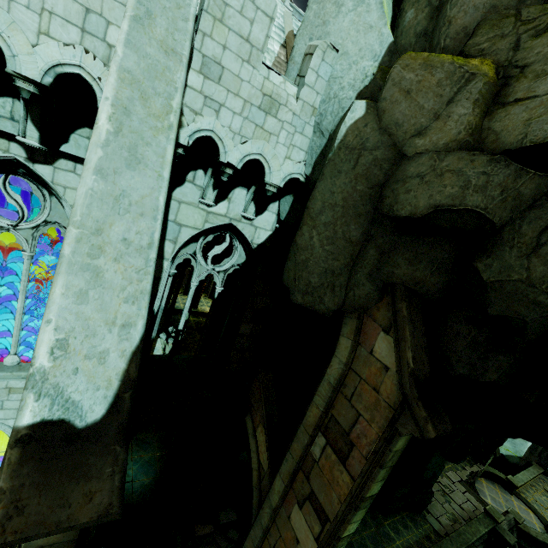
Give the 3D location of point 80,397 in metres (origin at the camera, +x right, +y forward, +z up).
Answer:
(-1.77, 2.52, -1.14)

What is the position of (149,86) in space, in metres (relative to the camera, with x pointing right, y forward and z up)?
(-1.63, 3.59, 2.46)

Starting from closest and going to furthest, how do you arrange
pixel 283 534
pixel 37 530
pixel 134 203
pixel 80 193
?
1. pixel 37 530
2. pixel 80 193
3. pixel 134 203
4. pixel 283 534

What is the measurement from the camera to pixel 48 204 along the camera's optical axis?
634 cm

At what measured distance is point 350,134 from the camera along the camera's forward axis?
5.93 m

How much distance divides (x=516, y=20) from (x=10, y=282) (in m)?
19.5

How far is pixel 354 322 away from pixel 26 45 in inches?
314

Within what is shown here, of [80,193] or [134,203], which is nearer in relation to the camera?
[80,193]

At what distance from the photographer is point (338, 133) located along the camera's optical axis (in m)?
6.04

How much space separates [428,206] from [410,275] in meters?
1.47

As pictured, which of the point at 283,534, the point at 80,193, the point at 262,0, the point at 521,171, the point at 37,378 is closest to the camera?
the point at 37,378

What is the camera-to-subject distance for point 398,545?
14320mm

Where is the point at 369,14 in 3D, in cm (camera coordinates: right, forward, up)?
(215, 616, 584)

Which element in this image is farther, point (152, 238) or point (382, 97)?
point (382, 97)

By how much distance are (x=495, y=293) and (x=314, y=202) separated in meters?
4.06

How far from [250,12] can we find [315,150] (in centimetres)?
296

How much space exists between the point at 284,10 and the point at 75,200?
18963 mm

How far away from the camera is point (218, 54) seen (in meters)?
5.43

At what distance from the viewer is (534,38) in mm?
4816

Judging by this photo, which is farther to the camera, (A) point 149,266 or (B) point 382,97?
(B) point 382,97

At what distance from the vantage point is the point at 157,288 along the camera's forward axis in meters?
7.57

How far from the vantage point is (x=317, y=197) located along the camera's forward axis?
665cm

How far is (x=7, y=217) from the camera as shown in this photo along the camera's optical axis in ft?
30.8
